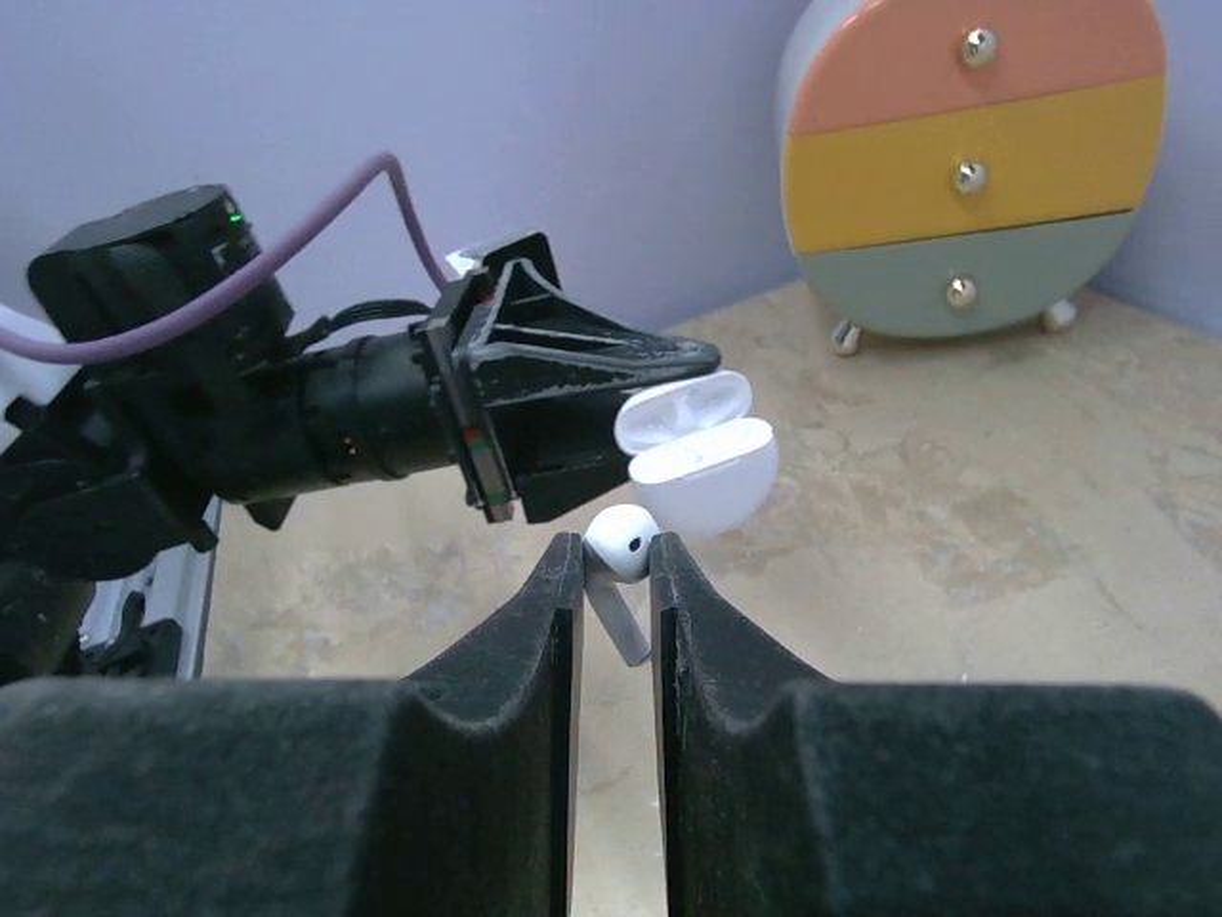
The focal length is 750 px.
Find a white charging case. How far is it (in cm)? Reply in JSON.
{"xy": [707, 459], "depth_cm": 23.8}
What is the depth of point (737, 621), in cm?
9.7
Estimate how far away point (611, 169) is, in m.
0.630
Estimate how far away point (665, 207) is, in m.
0.663
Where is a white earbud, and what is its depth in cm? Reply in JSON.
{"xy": [617, 539], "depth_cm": 14.7}
